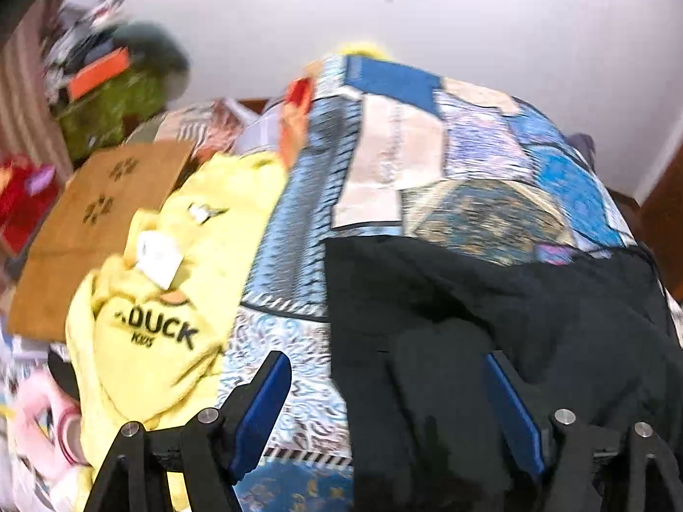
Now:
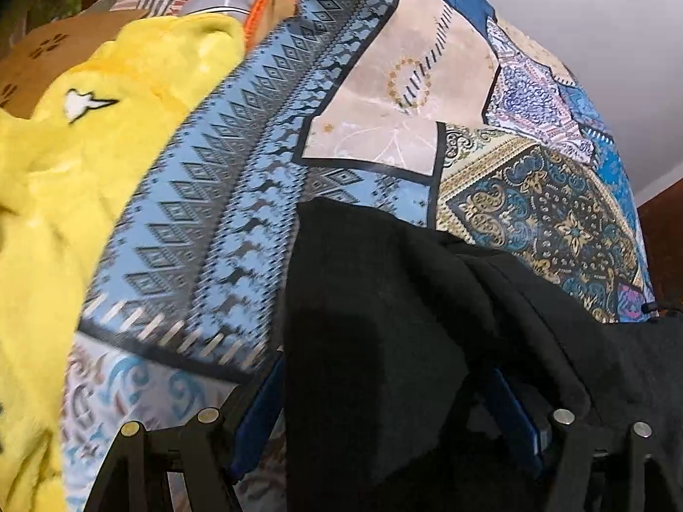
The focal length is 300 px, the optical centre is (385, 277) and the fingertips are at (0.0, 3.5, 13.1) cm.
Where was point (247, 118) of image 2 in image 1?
[300, 212]
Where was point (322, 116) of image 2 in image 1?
[340, 203]
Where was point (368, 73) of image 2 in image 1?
[359, 170]
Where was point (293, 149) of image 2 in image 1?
[328, 224]
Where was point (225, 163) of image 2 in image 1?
[296, 236]
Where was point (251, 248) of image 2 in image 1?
[317, 270]
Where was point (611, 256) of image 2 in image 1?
[528, 231]
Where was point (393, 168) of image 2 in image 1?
[379, 222]
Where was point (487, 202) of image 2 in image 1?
[434, 225]
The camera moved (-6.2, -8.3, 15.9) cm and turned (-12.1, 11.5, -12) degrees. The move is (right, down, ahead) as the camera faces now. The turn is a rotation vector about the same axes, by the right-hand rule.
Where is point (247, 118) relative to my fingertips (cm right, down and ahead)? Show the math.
In image 1: (300, 212)
Lens distortion: too large to triangulate
Depth ~ 17.0 cm
Right of the camera ~ -9.6 cm
Down from the camera ~ -11.0 cm
From the fingertips = (right, down, depth) - fingertips = (-9.6, -11.0, 17.0) - (0.0, 3.5, 13.1) = (-9.6, -14.5, 3.9) cm
Between the fingers? no
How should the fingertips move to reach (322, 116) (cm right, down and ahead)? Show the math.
In image 1: (340, 203)
Lens distortion: too large to triangulate
Depth ~ 19.9 cm
Right of the camera ~ -4.7 cm
Down from the camera ~ -12.1 cm
From the fingertips = (right, down, depth) - fingertips = (-4.7, -12.1, 19.9) - (0.0, 3.5, 13.1) = (-4.7, -15.6, 6.8) cm
Between the fingers? no
